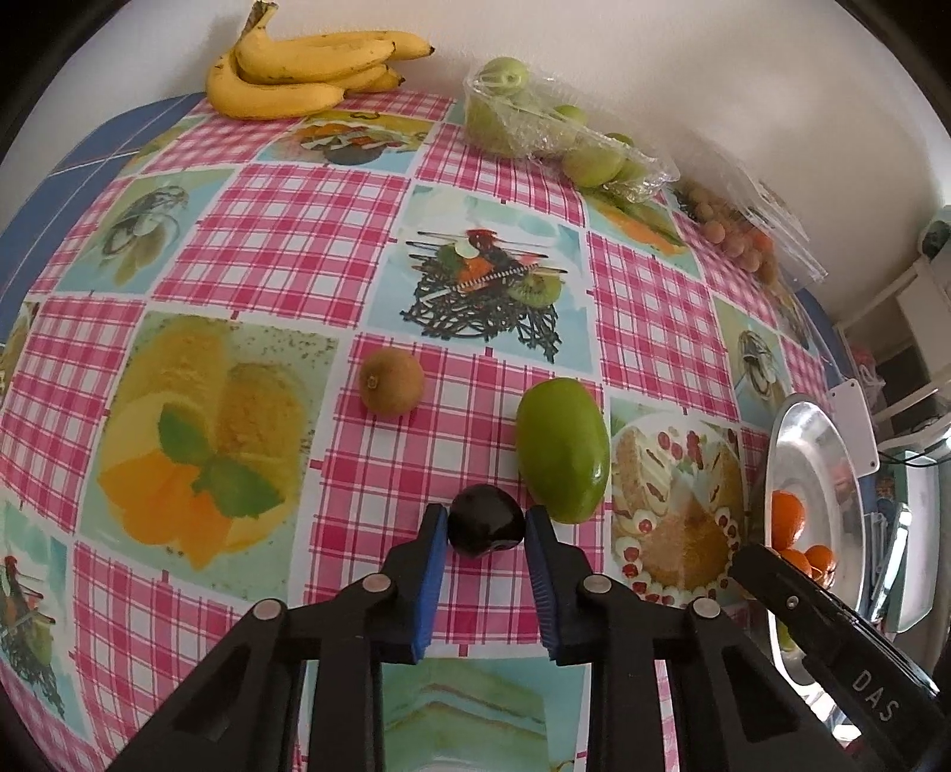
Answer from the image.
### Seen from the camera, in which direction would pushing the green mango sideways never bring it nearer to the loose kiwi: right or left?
right

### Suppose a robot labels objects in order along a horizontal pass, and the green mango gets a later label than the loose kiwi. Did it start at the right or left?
left

